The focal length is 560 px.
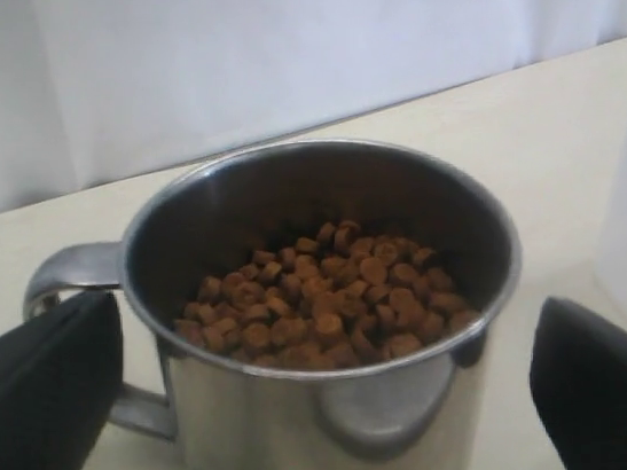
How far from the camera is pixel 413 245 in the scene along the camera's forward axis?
15.3cm

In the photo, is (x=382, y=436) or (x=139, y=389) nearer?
(x=382, y=436)

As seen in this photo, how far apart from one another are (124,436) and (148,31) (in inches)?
7.24

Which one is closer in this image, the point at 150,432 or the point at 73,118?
the point at 150,432

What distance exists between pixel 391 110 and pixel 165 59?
153 millimetres

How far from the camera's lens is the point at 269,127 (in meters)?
0.332

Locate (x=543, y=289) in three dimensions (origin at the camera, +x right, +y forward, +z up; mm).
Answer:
(90, 220, -21)

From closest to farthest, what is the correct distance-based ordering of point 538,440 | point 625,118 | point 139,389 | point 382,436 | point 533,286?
1. point 382,436
2. point 538,440
3. point 139,389
4. point 533,286
5. point 625,118

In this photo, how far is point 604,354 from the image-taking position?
0.093 metres

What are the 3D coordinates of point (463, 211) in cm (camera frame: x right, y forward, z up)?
(3.7, 13.7, 0.6)

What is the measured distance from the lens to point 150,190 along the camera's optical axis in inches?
11.60

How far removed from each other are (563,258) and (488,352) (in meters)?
0.067

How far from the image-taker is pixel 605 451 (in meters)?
0.094

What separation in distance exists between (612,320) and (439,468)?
11.4 centimetres

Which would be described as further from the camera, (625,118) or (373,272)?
(625,118)

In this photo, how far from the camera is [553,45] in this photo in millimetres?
428

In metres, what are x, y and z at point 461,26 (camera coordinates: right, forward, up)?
(0.098, 0.366, 0.138)

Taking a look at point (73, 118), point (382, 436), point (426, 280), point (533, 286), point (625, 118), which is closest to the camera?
point (382, 436)

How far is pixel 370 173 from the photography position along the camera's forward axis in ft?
0.505

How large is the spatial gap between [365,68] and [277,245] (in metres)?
0.216

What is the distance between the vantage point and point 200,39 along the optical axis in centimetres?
28.3

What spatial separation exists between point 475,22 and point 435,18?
0.037m

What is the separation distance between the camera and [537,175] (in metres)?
0.292
